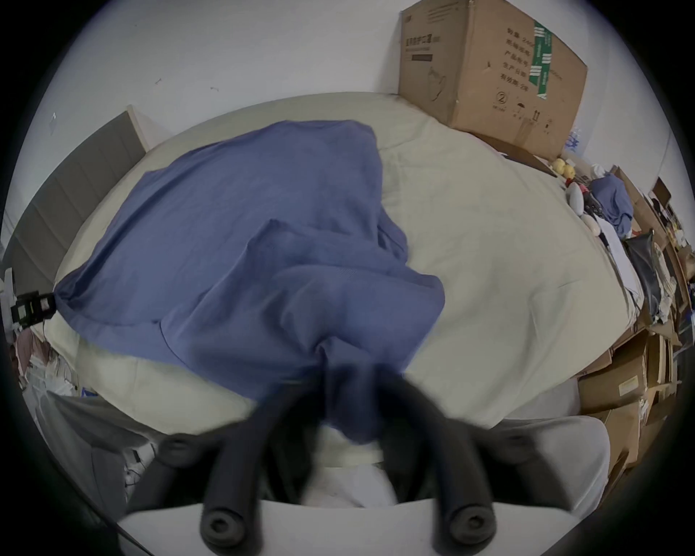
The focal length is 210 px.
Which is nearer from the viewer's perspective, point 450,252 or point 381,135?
point 450,252

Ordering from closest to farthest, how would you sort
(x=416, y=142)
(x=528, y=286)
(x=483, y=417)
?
(x=483, y=417) → (x=528, y=286) → (x=416, y=142)

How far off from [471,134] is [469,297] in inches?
21.86

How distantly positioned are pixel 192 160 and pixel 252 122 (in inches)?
10.50

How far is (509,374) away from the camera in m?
0.12

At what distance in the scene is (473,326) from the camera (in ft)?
0.47

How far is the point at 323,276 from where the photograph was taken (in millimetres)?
144

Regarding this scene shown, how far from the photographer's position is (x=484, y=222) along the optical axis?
0.21 metres

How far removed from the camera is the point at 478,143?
1.197 ft

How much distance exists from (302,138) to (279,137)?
5.0 cm

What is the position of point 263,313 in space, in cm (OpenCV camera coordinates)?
(-5.8, 2.4, 13.5)

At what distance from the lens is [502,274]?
0.554 ft

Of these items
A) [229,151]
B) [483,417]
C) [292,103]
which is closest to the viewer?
[483,417]

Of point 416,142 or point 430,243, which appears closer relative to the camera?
point 430,243

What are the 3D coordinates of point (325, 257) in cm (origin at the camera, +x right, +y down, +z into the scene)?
(-1.7, -1.6, 15.8)

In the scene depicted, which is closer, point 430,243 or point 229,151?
point 430,243

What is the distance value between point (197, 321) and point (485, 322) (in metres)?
0.23

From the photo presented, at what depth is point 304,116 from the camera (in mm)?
438

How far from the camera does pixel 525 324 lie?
0.14m

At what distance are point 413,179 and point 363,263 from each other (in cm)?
17.2

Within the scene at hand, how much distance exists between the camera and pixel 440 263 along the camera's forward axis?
0.579 ft

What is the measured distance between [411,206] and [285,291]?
167 mm

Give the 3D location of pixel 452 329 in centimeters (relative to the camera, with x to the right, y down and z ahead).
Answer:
(8.2, 3.9, 14.5)
